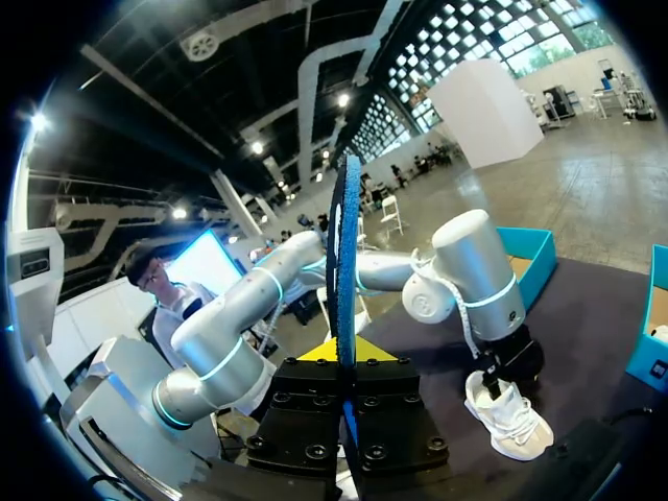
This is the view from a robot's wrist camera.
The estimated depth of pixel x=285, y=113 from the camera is 5.22 meters.
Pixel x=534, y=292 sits 0.50 meters from the camera.
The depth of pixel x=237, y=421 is 1.93 meters.
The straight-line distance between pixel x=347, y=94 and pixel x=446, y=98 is 3.17 meters.
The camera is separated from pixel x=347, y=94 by 5.73 meters.
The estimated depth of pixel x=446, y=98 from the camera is 4.39 meters.
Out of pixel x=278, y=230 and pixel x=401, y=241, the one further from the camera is pixel x=278, y=230.
